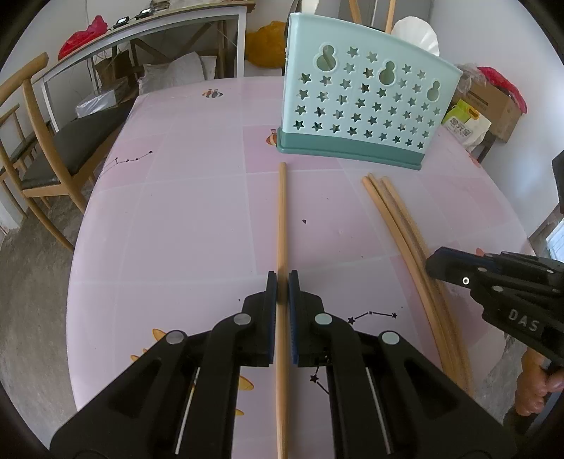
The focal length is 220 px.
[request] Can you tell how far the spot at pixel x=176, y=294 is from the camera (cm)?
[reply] Looks like 12.0 centimetres.
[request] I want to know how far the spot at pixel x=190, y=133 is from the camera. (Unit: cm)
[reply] Looks like 23.5 centimetres.
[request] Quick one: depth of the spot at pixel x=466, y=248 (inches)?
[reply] Somewhere near 6.4 inches.
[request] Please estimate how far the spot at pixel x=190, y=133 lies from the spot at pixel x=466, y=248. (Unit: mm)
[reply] That's roughly 343 millimetres.
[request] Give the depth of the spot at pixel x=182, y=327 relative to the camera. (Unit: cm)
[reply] It's about 10.8 centimetres away.
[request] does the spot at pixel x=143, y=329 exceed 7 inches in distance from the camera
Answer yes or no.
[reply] No
